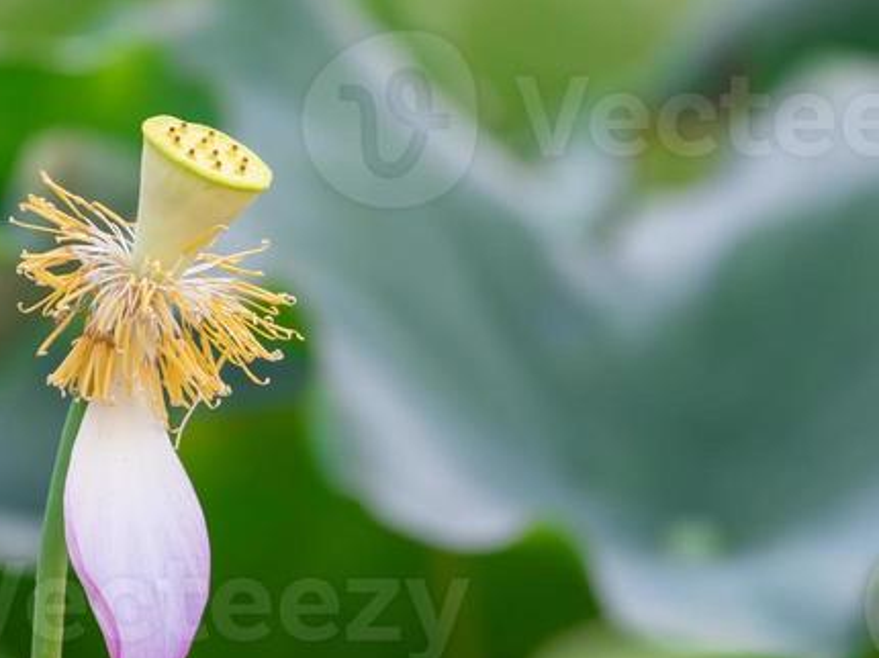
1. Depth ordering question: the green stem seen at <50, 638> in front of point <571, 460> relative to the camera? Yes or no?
yes
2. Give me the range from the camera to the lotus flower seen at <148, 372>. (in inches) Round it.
35
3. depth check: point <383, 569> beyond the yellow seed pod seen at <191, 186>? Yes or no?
yes
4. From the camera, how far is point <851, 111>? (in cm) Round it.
143
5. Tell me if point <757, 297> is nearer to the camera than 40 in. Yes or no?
no
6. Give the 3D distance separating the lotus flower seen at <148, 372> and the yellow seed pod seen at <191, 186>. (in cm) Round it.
4
